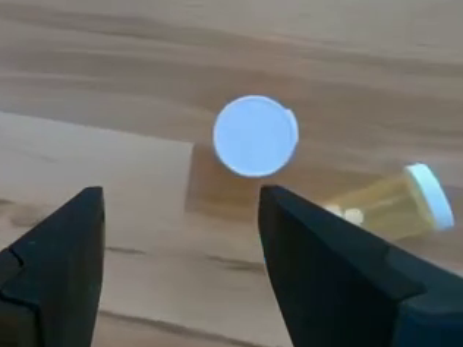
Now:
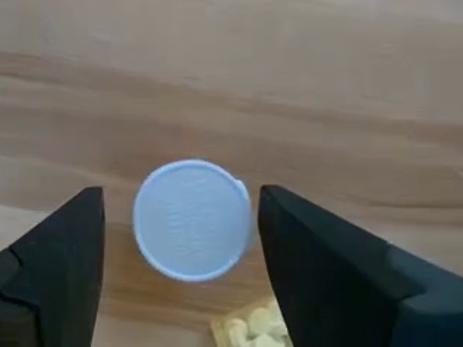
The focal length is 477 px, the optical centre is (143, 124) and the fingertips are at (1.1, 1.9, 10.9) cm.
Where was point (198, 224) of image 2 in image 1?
[257, 139]
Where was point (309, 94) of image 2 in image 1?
[367, 43]
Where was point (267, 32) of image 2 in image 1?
out of view
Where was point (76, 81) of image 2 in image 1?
[175, 37]
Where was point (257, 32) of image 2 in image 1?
out of view
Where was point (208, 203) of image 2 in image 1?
[264, 124]
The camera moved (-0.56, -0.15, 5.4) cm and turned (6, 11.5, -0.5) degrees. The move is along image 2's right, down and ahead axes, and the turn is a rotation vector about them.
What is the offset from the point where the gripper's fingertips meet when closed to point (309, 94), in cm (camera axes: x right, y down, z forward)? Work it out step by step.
In image 1: (367, 43)
Lens distortion: small
Corrected for the turn = (367, 43) rotated by (-6, -11.5, 0.5) degrees = (257, 99)
Shift in x = 257 − 309 = -52 px
Pixels from centre = 257 − 143 = 114 px
Depth = (focal length × move right − pixels from centre × move ahead) / shift = (477 × (-0.56) − 114 × 5.4) / (-52) = (-267.12 − 615.6) / (-52) = -882.72 / (-52) = 17.0 cm
Right of the camera = (x − centre x) × depth / focal length = (309 − 143) × 17.0 / 477 = 5.9 cm
Down from the camera = (y − centre y) × depth / focal length = (94 − 124) × 17.0 / 477 = -1.1 cm
From the fingertips = (right, down, depth) − fingertips = (5.9, -1.1, 17.0) − (1.1, 1.9, 10.9) = (4.8, -3.0, 6.1) cm
If I closed now, would that point be between the fingertips? no
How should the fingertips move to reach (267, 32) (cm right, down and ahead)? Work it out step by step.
In image 1: out of view, so can't triangulate
Depth ≈ 17.2 cm
Right of the camera = (x − centre x) × depth / focal length = (267 − 143) × 17.2 / 477 = 4.5 cm
Down from the camera = (y − centre y) × depth / focal length = (32 − 124) × 17.2 / 477 = -3.3 cm
From the fingertips = (right, down, depth) − fingertips = (4.5, -3.3, 17.2) − (1.1, 1.9, 10.9) = (3.4, -5.2, 6.3) cm
If I closed now, would that point be between the fingertips? no
